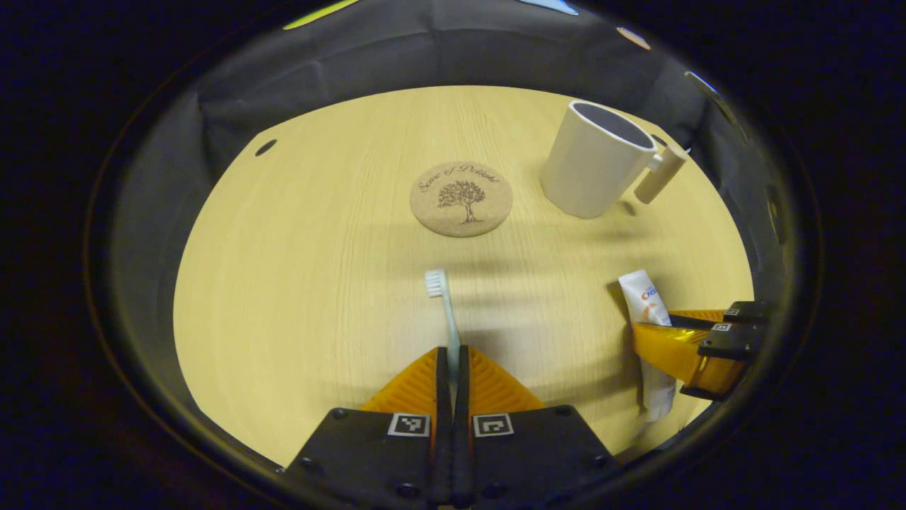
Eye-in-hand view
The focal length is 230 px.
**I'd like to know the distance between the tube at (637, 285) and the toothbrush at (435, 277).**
162 mm

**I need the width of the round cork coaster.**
90 mm

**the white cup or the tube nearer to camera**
The white cup

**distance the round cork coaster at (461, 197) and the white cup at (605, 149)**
129 mm

